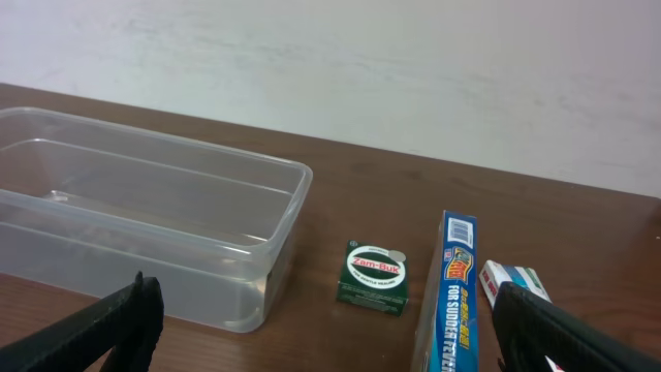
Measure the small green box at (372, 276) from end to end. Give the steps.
True span: about 6.0 cm
Endpoints: (342, 269), (407, 286)
Span in the image = sqrt((407 - 342)^2 + (286 - 269)^2) = 67 px
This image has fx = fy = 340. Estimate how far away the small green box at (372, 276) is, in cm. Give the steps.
Depth = focal length * true span / span in the image = 340 * 6.0 / 67 = 30.4 cm
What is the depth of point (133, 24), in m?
0.567
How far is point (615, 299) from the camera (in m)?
0.359
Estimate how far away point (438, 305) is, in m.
0.188
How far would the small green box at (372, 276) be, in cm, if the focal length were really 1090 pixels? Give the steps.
Depth = focal length * true span / span in the image = 1090 * 6.0 / 67 = 97.6 cm
